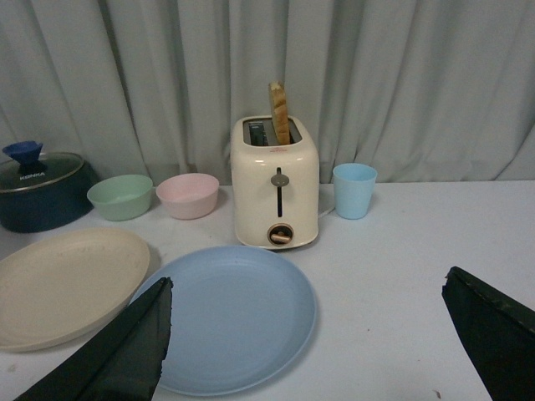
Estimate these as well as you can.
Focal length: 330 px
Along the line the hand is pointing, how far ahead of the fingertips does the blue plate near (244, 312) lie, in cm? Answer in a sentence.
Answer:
To be level with the blue plate near (244, 312), the gripper must still advance 21.8 cm.
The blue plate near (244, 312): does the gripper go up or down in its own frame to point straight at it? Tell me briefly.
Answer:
You'd move down.
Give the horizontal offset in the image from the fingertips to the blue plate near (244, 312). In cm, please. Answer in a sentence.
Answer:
To be in line with the blue plate near (244, 312), the fingertips should slide 3.9 cm left.
